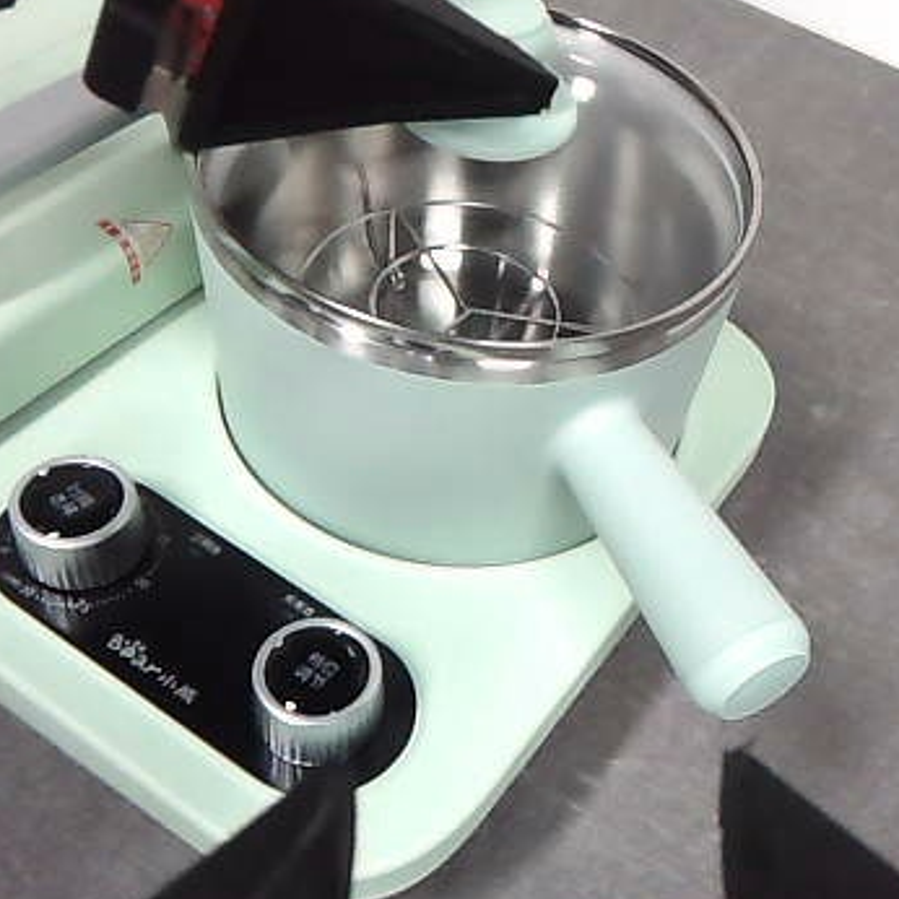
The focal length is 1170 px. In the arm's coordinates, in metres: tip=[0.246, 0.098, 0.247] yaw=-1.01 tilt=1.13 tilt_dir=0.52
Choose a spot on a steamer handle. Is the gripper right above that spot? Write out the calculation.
Steamer handle: at (736, 645)
Going straight down, the gripper lands: below the picture
Gap right in the picture: about 0.055 m
Gap up in the picture: about 0.099 m
Picture right, in the arm's axes = (cos(yaw), sin(yaw)) = (cos(-1.01), sin(-1.01)) = (0.532, -0.847)
Picture up, in the arm's axes = (-sin(yaw), cos(yaw)) = (0.847, 0.532)
Move = gap right * picture right + gap up * picture up = 0.055 * (0.532, -0.847) + 0.099 * (0.847, 0.532) = (0.113, 0.006) m
Target = tip + move = (0.246, 0.098) + (0.113, 0.006) = (0.359, 0.104) m
Length of the move = sqrt(0.113^2 + 0.006^2) = 0.113 m
Lined up (within 0.02 m)? 0.113 >= 0.02, so no
